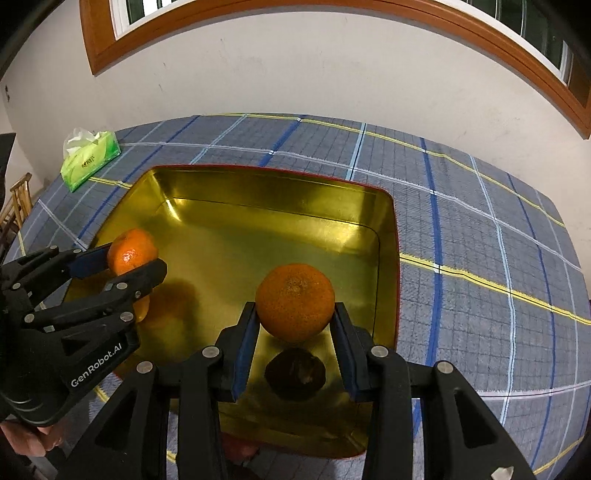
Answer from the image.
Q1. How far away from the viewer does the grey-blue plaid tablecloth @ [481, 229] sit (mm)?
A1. 203 mm.

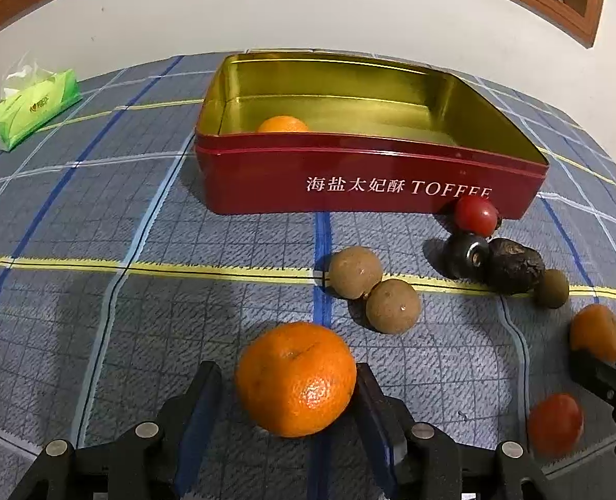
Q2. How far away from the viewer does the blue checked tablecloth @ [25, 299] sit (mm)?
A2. 132 mm.

